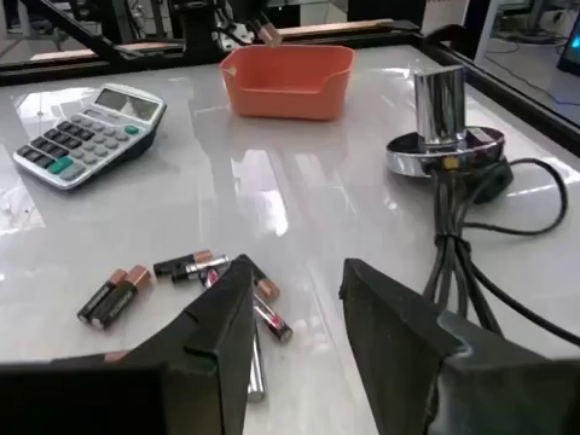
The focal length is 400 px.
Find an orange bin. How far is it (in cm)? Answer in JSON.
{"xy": [286, 79], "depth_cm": 53.1}
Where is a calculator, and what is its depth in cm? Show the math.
Pixel: (108, 133)
Edges: (42, 179), (154, 95)
Size in the image = √((154 − 42)² + (179 − 95)²) = 140 px
True size ≈ 15.7 cm
Distance from the camera = focal length × true size ÷ size in the image = 400 × 15.7 ÷ 140 = 44.9 cm
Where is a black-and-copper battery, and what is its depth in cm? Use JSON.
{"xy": [117, 276], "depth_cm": 28.1}
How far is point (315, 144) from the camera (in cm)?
43.4
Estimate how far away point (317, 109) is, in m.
0.459
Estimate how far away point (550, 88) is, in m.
2.539
